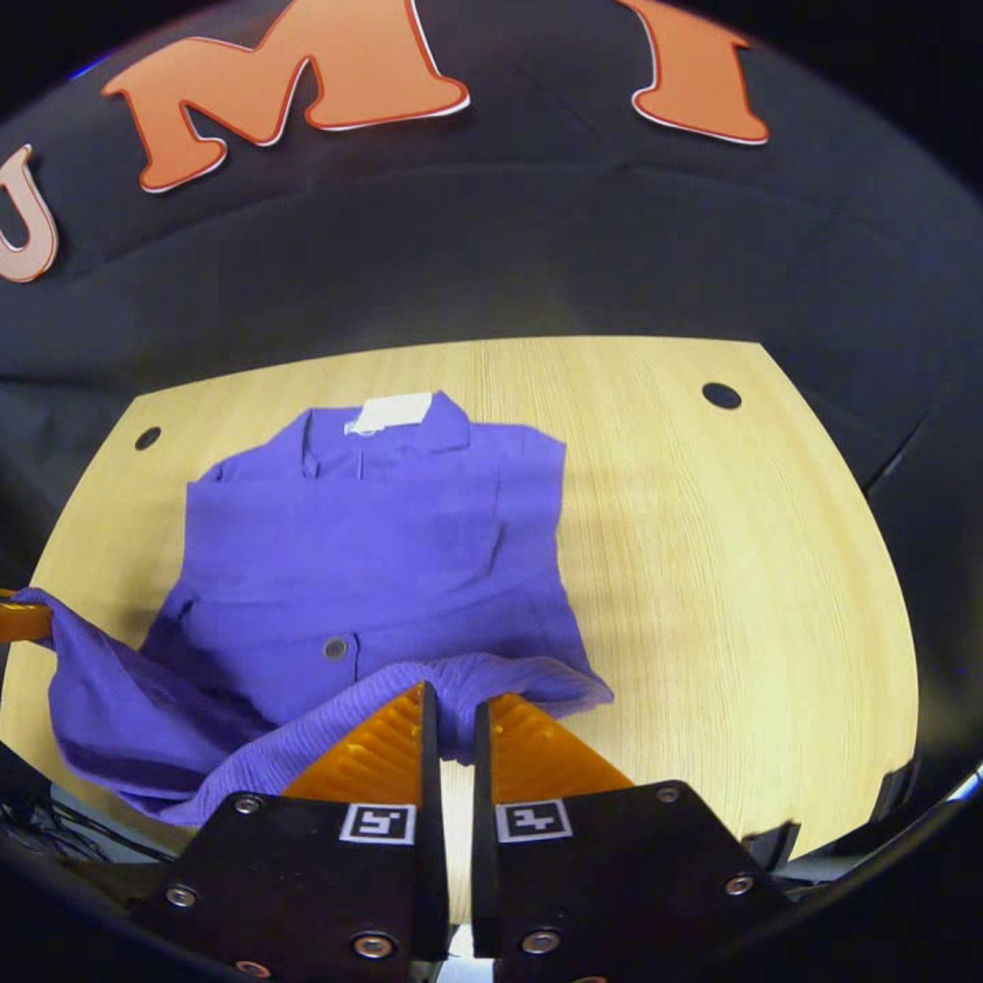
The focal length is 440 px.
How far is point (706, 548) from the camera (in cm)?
34.5
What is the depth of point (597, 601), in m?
0.33
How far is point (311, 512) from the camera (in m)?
0.43
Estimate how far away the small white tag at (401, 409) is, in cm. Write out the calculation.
Real size ≈ 9.4 cm
Edge pixels: (355, 419), (430, 403)
Apparent size = √((430 − 355)² + (419 − 403)²) = 77 px
Depth = focal length × real size / apparent size = 440 × 9.4 / 77 = 53.7 cm
